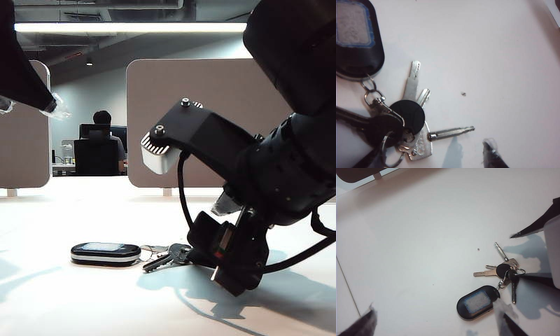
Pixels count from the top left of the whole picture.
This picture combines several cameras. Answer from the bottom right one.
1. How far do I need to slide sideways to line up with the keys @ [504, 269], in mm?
right 98 mm
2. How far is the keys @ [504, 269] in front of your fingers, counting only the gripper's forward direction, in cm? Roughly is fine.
around 16 cm
